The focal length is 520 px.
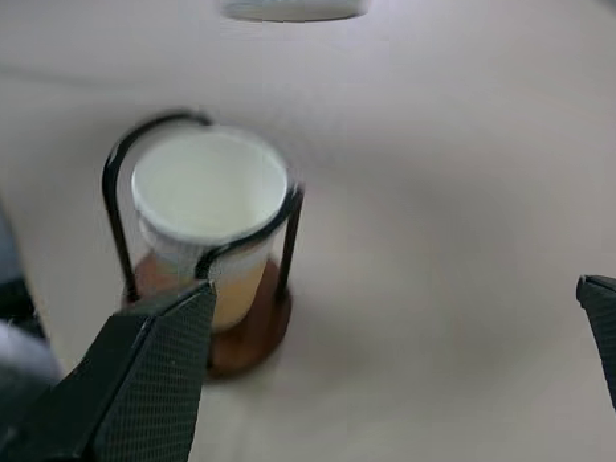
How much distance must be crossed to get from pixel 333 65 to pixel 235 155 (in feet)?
0.920

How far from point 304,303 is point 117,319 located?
0.270 metres

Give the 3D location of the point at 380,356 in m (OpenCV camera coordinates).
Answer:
(0.047, 0.081, 0.334)

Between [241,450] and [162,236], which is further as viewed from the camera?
[241,450]

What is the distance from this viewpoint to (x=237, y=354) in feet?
1.030

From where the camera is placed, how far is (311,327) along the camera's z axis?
337mm

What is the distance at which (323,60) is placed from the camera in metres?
0.506

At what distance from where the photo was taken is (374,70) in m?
0.510

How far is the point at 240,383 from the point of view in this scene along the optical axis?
310 mm

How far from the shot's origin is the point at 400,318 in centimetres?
35.2

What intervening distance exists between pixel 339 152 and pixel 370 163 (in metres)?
0.027

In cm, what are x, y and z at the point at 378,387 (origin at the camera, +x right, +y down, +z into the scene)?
(4.4, 9.7, 32.2)

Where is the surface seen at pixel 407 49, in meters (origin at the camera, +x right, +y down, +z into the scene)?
(0.104, -0.190, 0.540)

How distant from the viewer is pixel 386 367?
33.0 cm

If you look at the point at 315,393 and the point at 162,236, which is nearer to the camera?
the point at 162,236

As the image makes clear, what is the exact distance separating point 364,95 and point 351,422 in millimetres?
299

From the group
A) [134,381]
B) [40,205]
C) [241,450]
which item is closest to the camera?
[134,381]

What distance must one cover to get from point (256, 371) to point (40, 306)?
137 millimetres

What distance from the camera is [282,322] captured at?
0.331 meters

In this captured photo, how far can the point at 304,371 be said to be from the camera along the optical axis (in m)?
0.320

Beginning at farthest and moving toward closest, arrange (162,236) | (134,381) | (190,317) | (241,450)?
1. (241,450)
2. (162,236)
3. (190,317)
4. (134,381)

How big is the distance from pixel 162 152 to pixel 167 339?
188mm
